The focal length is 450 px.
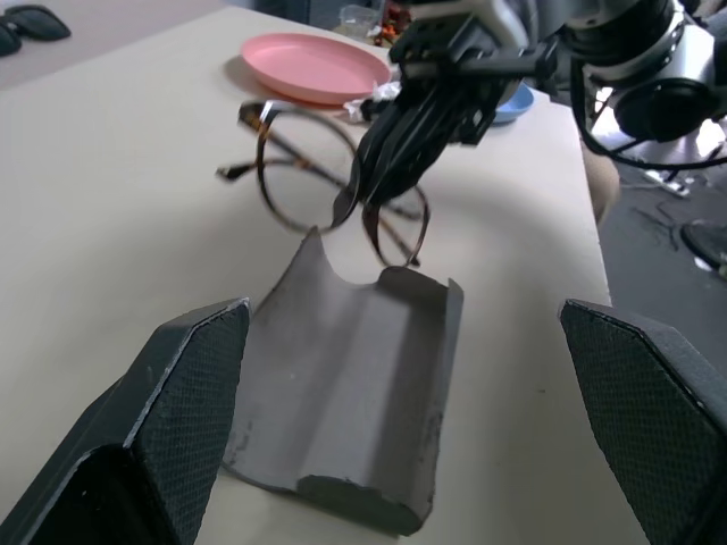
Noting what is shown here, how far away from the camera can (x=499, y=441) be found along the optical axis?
0.805ft

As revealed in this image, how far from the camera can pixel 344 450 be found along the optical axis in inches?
8.97

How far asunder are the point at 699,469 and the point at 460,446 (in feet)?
0.62

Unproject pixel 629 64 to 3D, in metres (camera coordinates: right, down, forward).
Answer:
(0.187, -0.148, 0.309)

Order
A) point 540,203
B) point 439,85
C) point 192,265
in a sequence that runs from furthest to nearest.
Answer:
1. point 540,203
2. point 192,265
3. point 439,85

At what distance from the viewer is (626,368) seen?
3.05 inches

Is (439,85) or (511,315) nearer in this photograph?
(439,85)

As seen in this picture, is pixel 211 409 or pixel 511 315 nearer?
pixel 211 409

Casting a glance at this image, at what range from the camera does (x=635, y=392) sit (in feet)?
0.24

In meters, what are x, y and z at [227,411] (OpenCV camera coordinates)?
(-0.026, 0.026, 0.086)

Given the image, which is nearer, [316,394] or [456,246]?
[316,394]

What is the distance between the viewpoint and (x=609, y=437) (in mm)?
82

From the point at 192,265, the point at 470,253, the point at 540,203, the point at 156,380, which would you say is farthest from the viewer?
the point at 540,203

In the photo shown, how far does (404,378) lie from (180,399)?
209mm

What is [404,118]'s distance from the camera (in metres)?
0.21

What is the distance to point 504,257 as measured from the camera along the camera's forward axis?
1.216 feet

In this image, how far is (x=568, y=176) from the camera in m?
0.51

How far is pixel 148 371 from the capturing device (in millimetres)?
67

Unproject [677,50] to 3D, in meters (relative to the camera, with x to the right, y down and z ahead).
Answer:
(0.222, -0.159, 0.311)

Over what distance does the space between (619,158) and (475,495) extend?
31.6 centimetres

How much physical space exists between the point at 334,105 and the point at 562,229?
0.29m

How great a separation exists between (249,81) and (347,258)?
332 mm

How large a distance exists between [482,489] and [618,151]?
0.31 meters
